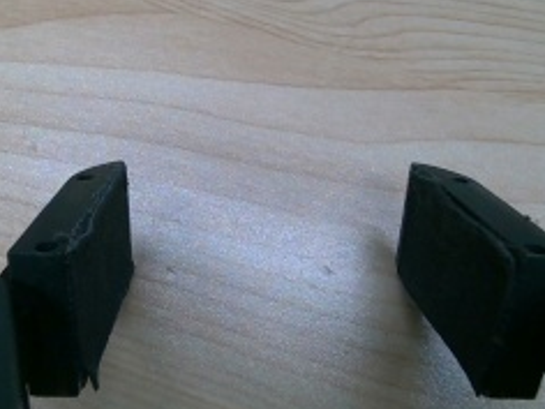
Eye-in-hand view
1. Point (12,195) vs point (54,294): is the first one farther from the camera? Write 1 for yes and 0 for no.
1
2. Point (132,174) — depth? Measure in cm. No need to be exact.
11 cm
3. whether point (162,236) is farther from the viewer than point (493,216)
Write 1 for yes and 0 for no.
1
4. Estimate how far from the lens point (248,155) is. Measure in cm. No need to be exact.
12 cm
